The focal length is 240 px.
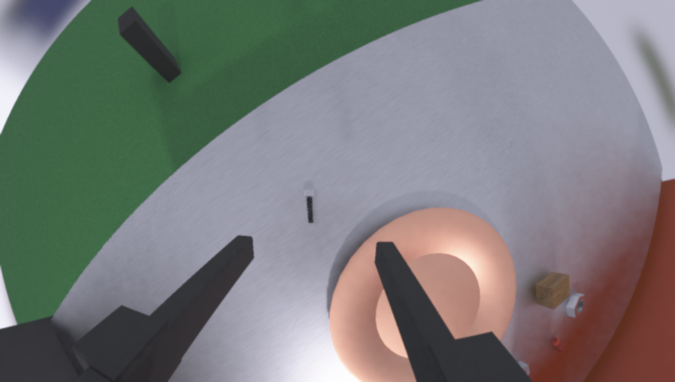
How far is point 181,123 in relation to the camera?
113.5cm

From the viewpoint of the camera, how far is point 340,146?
23.3cm

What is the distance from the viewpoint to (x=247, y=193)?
0.734 ft

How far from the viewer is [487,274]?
21.2 cm

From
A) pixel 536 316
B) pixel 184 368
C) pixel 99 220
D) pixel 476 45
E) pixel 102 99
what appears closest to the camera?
pixel 184 368

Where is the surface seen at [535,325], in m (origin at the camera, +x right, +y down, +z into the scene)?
(0.260, 0.178, 0.212)

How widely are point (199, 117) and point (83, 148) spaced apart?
1.148 metres

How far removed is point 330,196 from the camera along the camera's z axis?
0.742 ft

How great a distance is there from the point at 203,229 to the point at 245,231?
47 millimetres

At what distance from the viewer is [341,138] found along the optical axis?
0.234 meters

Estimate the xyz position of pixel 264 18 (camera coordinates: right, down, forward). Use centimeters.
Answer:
(-46.5, -110.0, 124.6)

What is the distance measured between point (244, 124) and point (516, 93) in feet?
1.134

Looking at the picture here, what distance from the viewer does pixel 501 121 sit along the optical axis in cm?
24.5

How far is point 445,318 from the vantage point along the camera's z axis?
0.686 feet

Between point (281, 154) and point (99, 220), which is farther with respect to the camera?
point (99, 220)

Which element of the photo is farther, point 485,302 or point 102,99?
point 102,99

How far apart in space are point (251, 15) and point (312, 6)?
0.407 m
